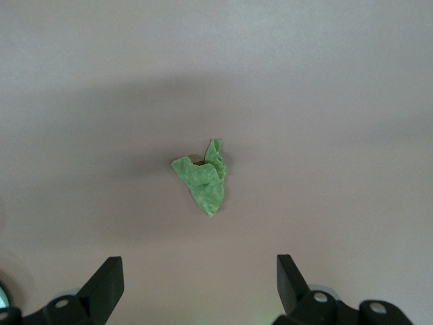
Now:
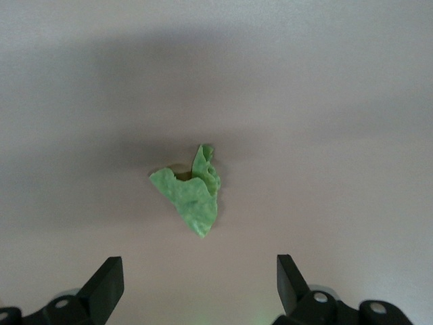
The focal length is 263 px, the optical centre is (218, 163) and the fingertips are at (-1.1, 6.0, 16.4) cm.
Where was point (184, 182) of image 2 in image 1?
[199, 166]
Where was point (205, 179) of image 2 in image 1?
[215, 165]
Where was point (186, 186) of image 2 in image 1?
[200, 170]
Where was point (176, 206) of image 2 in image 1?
[191, 188]
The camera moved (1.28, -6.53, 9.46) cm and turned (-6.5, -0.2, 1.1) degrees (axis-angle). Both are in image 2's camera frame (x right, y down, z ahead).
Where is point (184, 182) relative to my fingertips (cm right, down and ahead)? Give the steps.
Same point in image 1: (199, 166)
Lens distortion: small
Without the rotation = (199, 166) rotated by (6.5, 0.2, -1.1) degrees = (200, 136)
Disparity in y = 136 - 182 = -46 px
Pixels from centre = 136 - 163 = -27 px
Depth = (focal length * move down - pixels from centre * move ahead) / disparity = (263 * (-6.53) - (-27) * 9.46) / (-46) = (-1717.39 - (-255.42)) / (-46) = -1461.97 / (-46) = 31.8 cm
Right of the camera = (x - centre x) * depth / focal length = (184 - 218) * 31.8 / 263 = -4.1 cm
Down from the camera = (y - centre y) * depth / focal length = (182 - 163) * 31.8 / 263 = 2.3 cm
From the fingertips = (right, down, depth) - fingertips = (-4.1, 2.3, 31.8) - (-1.1, 6.0, 16.4) = (-3.0, -3.7, 15.4) cm
Is that point where the fingertips would close? no
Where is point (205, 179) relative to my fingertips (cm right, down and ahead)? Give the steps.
Same point in image 1: (215, 165)
Lens distortion: small
Without the rotation = (215, 165) rotated by (6.5, 0.2, -1.1) degrees = (216, 135)
Disparity in y = 135 - 179 = -44 px
Pixels from centre = 135 - 163 = -28 px
Depth = (focal length * move down - pixels from centre * move ahead) / disparity = (263 * (-6.53) - (-28) * 9.46) / (-44) = (-1717.39 - (-264.88)) / (-44) = -1452.51 / (-44) = 33.0 cm
Right of the camera = (x - centre x) * depth / focal length = (205 - 218) * 33.0 / 263 = -1.6 cm
Down from the camera = (y - centre y) * depth / focal length = (179 - 163) * 33.0 / 263 = 2.0 cm
From the fingertips = (right, down, depth) - fingertips = (-1.6, 2.0, 33.0) - (-1.1, 6.0, 16.4) = (-0.5, -4.0, 16.6) cm
Is that point where the fingertips would close? no
